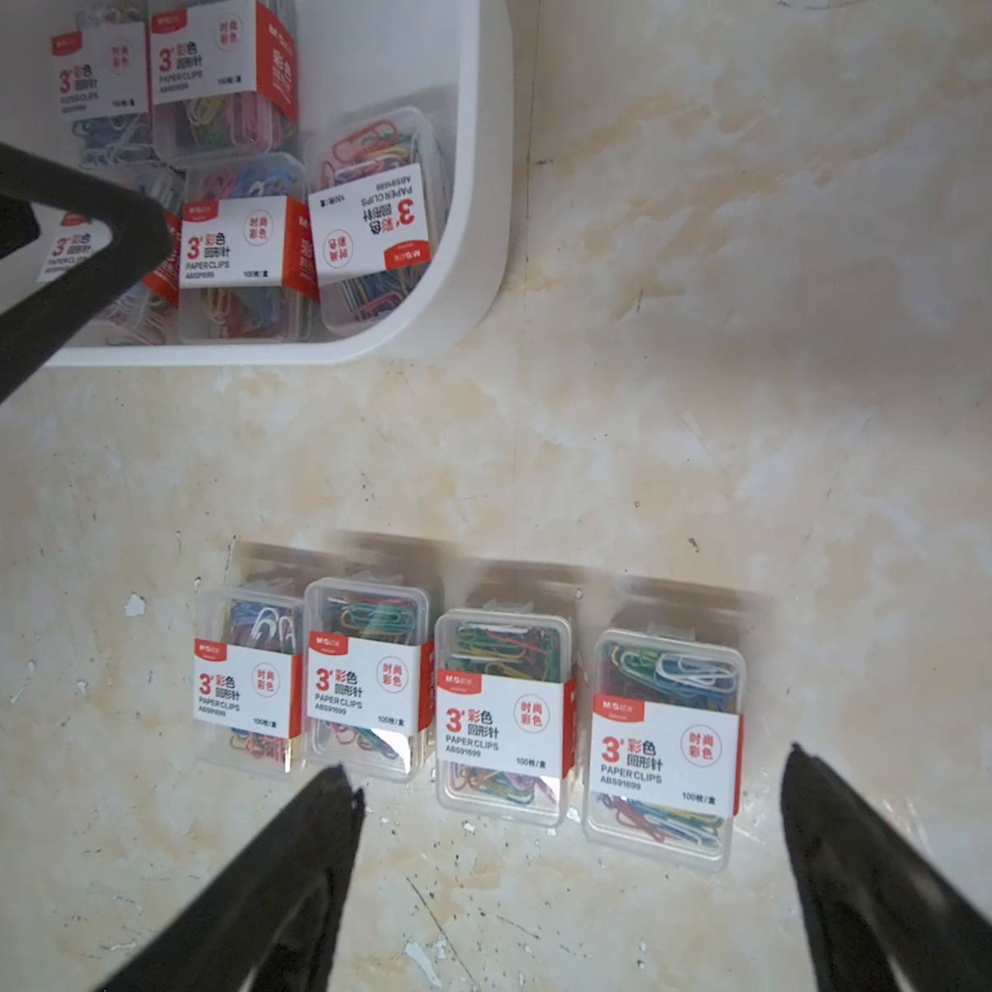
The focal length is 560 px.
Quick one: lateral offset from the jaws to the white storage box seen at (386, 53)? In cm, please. 8.1 cm to the left
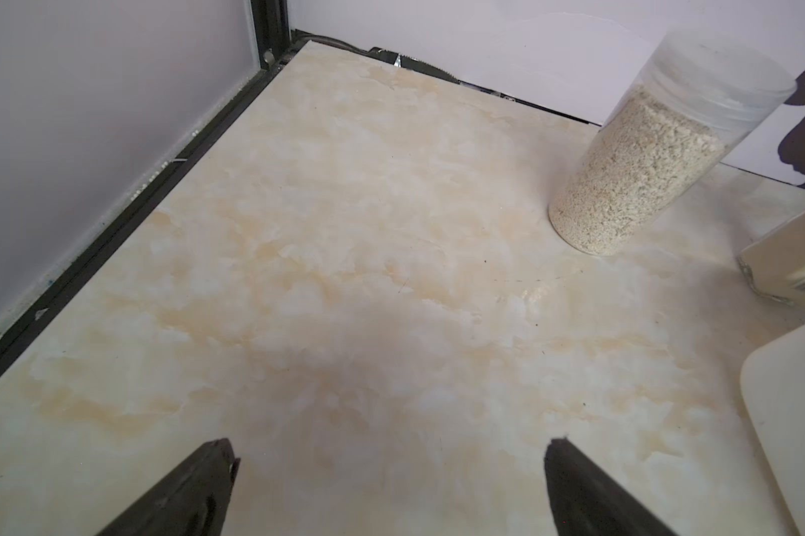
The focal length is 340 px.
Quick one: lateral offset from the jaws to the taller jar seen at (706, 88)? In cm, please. 16.1 cm to the right
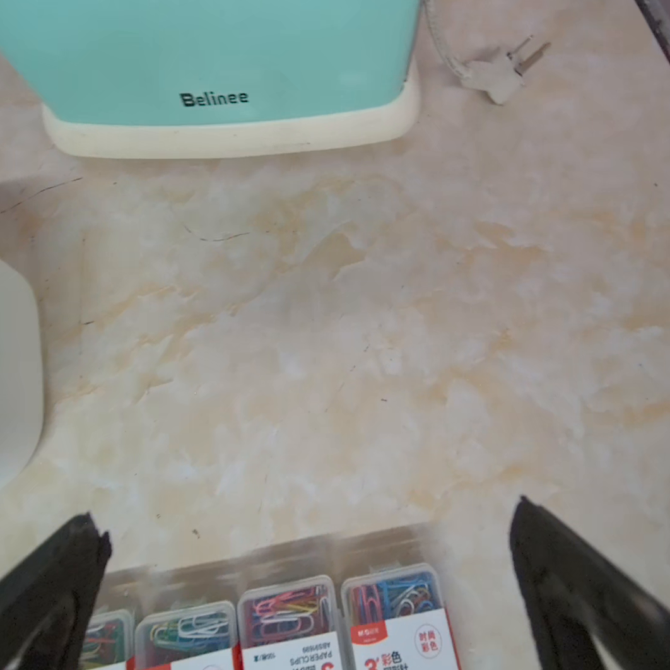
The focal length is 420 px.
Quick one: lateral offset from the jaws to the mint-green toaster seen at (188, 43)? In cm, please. 7.2 cm to the left
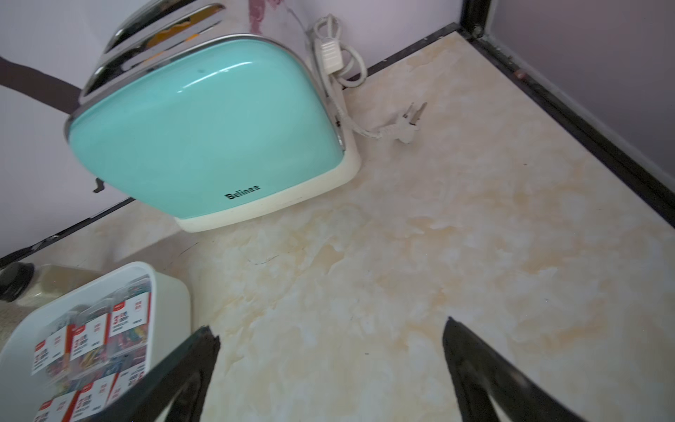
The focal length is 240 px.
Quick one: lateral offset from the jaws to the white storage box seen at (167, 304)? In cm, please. 19.4 cm to the left
